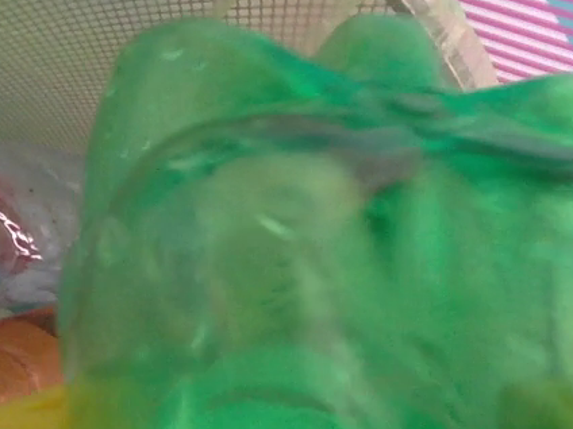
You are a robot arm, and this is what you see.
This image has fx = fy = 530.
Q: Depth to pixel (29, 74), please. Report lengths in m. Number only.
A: 0.193
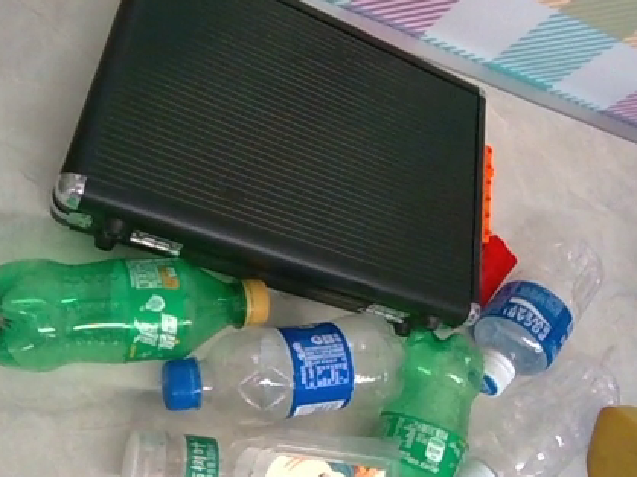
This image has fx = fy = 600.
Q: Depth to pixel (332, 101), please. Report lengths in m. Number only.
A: 0.424
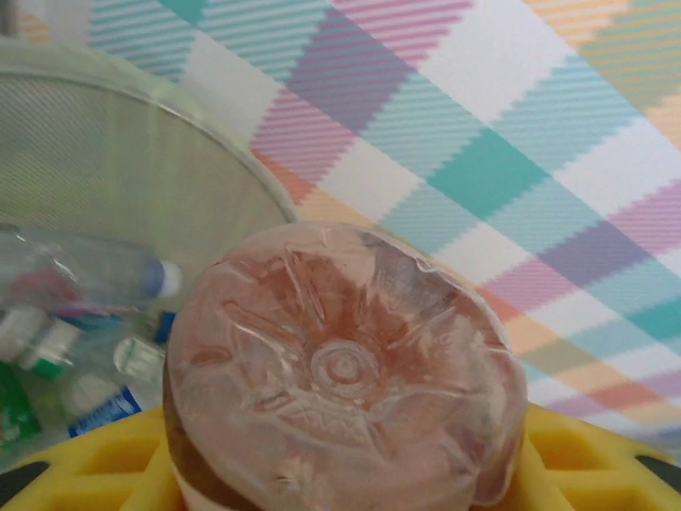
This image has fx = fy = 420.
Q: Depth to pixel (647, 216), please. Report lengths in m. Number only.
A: 0.429
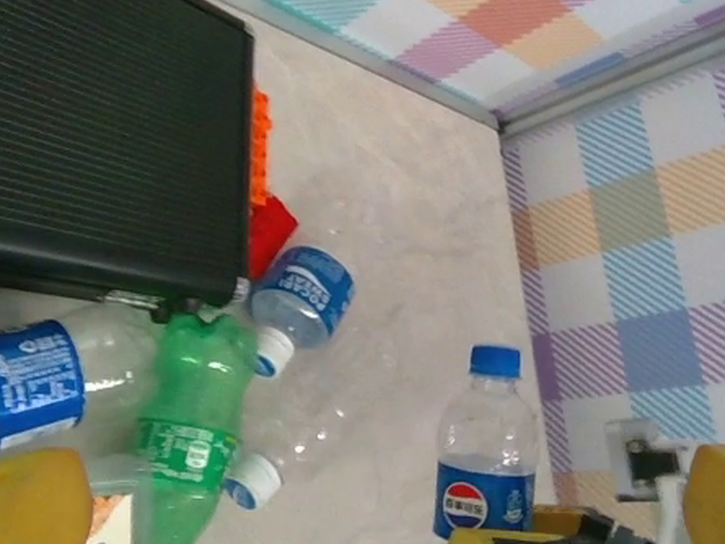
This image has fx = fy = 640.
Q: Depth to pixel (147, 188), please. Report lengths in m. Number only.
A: 0.362
